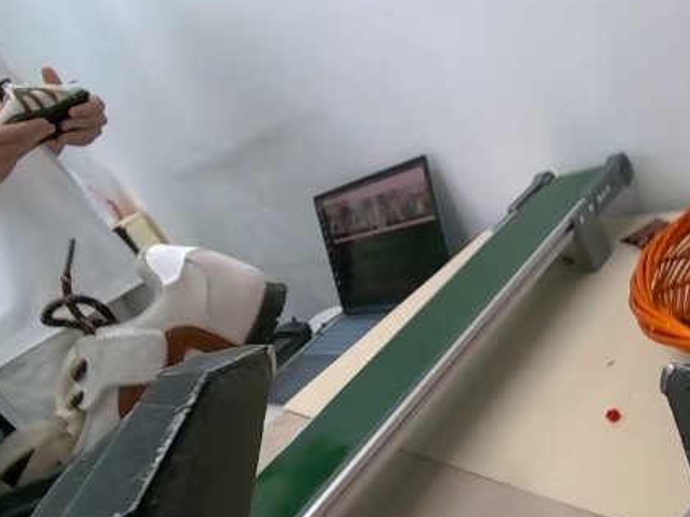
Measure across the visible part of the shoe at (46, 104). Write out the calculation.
Real size ≈ 9.7 cm
Opposite edges: (0, 103), (78, 105)
Apparent size = sqrt((78 - 0)^2 + (105 - 103)^2) = 78 px
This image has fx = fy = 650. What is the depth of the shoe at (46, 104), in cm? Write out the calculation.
Depth = focal length * real size / apparent size = 650 * 9.7 / 78 = 80.8 cm
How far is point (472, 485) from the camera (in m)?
0.468
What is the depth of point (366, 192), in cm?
106.0
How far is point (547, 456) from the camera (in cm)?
45.6
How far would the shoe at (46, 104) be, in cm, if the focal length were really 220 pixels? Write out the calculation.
Depth = focal length * real size / apparent size = 220 * 9.7 / 78 = 27.4 cm
